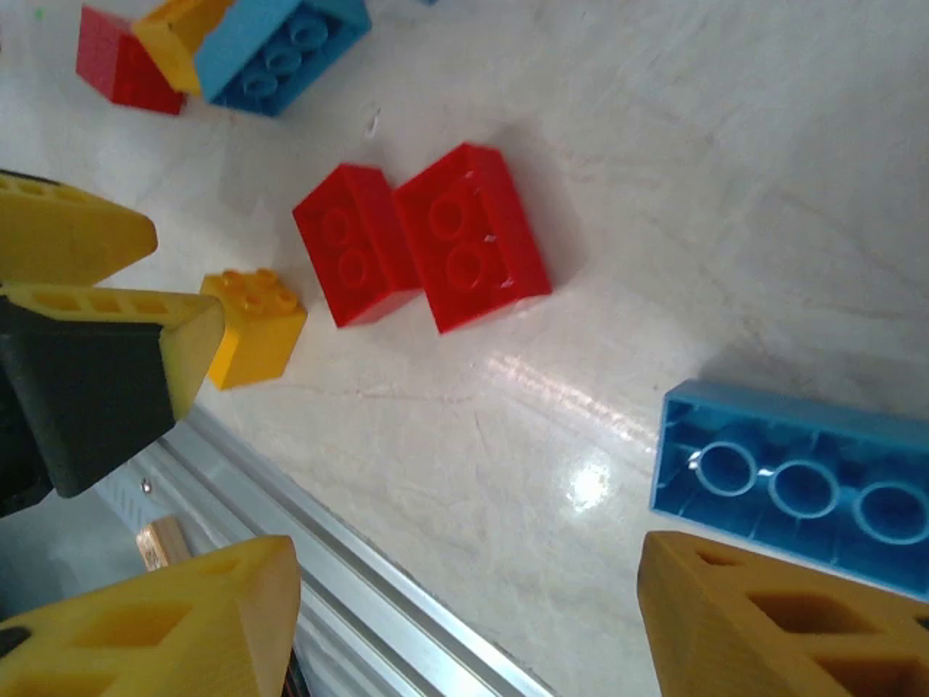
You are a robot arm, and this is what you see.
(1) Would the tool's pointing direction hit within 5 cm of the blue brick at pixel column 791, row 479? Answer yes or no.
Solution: No.
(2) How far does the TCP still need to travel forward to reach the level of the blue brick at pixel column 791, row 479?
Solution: 34 mm.
